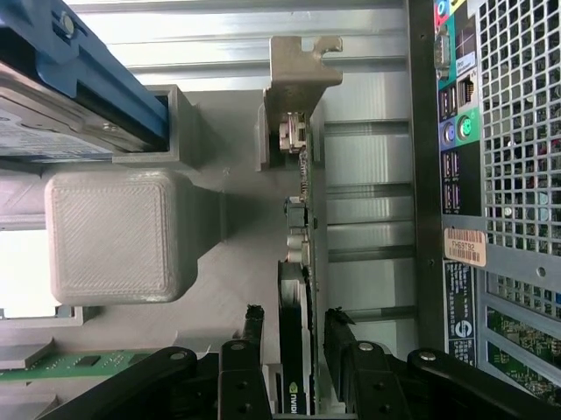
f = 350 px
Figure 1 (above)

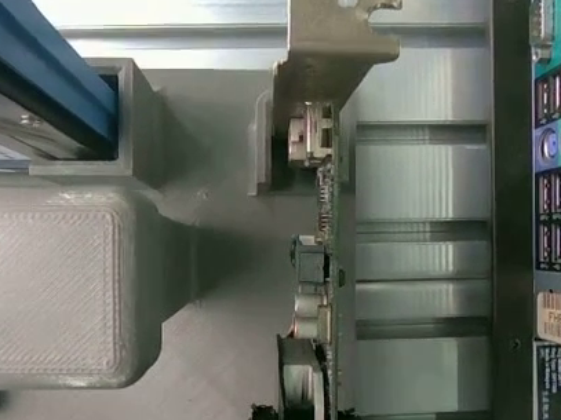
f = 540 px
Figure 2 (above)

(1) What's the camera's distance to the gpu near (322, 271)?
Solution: 14.2 centimetres
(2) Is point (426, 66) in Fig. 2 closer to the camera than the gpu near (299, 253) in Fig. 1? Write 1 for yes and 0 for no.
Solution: 0
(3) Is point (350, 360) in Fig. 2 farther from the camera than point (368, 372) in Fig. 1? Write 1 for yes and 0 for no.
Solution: 1
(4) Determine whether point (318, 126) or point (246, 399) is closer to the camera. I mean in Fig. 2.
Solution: Point (318, 126)
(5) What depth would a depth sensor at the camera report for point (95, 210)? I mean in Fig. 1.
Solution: 6.9 centimetres
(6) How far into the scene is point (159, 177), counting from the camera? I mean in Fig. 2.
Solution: 21.0 centimetres
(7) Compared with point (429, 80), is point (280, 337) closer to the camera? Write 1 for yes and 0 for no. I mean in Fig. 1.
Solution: 1
